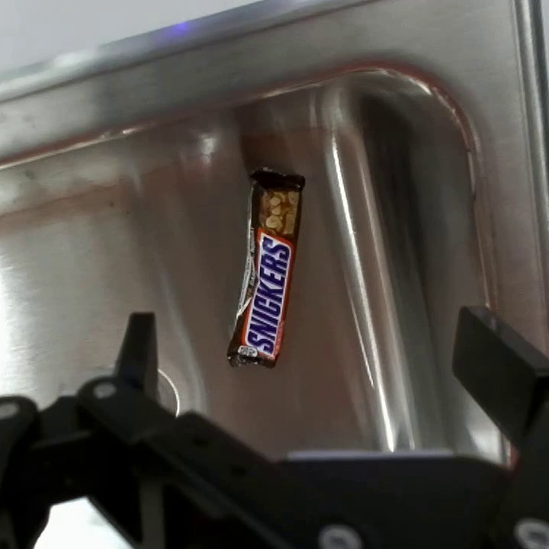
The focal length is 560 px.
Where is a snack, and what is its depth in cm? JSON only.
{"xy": [275, 193], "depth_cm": 35.4}
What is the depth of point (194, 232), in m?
0.36
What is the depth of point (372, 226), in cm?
35.6
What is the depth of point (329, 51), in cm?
20.0
